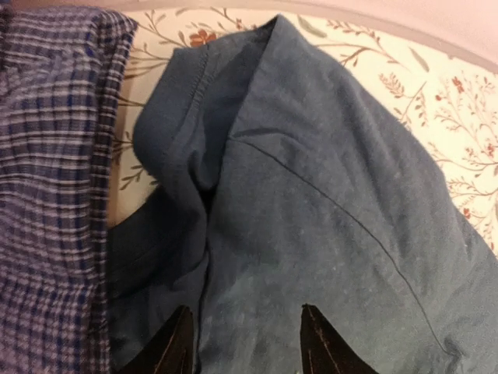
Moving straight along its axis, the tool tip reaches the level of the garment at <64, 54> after 4 cm.
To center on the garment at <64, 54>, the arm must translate left.
